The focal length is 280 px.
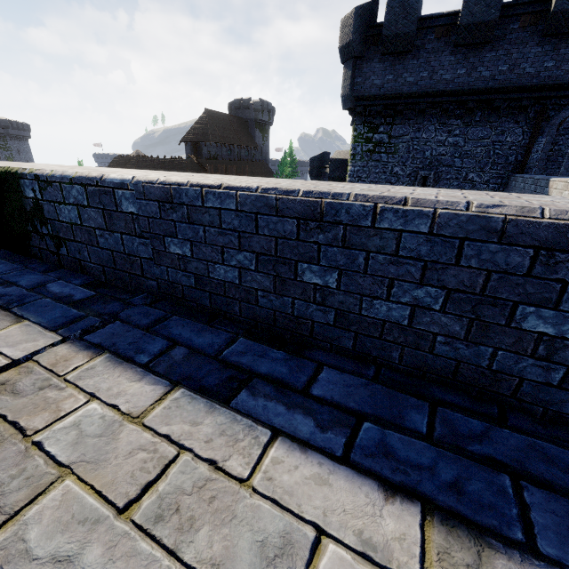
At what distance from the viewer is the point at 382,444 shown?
4.23 ft

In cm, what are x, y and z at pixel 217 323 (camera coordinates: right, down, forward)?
(-52, 30, 221)

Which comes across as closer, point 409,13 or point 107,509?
point 107,509

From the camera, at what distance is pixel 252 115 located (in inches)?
2313

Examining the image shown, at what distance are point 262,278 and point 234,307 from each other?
38cm

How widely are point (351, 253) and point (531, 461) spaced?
1.23 m

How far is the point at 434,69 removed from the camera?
12.7 metres

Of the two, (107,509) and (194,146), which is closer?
(107,509)

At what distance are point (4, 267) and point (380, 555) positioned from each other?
4.15m

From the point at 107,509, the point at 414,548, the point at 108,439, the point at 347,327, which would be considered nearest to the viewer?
the point at 414,548

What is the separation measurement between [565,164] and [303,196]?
26106mm

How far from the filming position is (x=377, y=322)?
1689 mm

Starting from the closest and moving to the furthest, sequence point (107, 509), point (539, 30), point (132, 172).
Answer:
point (107, 509), point (132, 172), point (539, 30)

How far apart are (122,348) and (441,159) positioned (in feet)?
54.2

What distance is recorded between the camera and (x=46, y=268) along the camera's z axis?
124 inches

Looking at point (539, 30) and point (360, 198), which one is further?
point (539, 30)

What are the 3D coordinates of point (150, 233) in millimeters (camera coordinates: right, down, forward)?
(-1089, -416, 2316)

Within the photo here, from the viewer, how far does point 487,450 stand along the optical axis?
127cm

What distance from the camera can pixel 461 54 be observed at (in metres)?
12.2

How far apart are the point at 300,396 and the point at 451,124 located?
16.5m

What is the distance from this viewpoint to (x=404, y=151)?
48.3 feet

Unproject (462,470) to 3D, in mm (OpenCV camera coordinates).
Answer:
(743, 776, 1186)

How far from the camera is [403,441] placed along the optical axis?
130cm
